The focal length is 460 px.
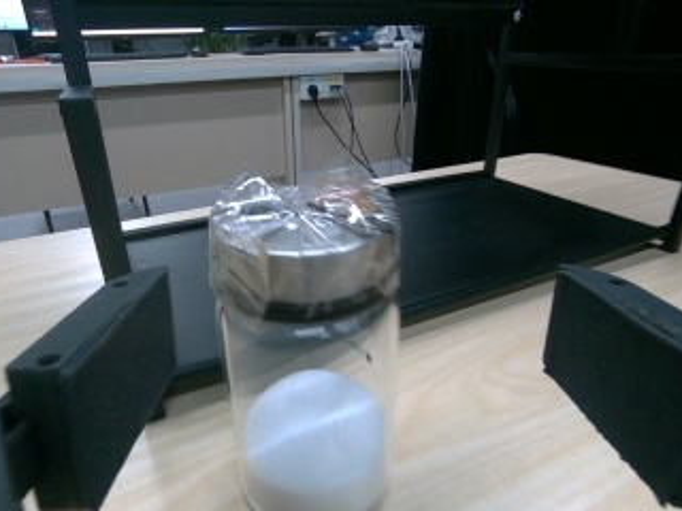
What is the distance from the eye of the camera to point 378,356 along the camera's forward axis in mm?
134

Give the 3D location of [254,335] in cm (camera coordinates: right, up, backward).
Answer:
(-2.3, -2.1, -12.3)

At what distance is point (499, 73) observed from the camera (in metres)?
0.47

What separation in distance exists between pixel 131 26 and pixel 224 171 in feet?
4.53

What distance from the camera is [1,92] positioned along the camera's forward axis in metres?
1.24

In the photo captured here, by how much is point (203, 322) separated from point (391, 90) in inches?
67.12

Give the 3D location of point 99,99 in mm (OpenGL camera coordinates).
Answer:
(-733, 474, -1366)

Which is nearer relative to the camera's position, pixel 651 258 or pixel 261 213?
pixel 261 213

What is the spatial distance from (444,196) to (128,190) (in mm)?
1334

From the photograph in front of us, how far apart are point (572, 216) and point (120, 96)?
1399 mm

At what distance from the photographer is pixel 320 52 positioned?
69.54 inches

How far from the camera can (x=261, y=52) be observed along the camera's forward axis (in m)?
1.67

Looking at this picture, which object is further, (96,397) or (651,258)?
(651,258)

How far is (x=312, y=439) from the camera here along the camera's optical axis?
133 millimetres

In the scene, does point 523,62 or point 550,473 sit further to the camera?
point 523,62

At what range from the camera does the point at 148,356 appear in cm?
8.4

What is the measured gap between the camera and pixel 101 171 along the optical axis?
0.501 ft

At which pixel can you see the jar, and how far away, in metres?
(310, 341), 0.122 metres
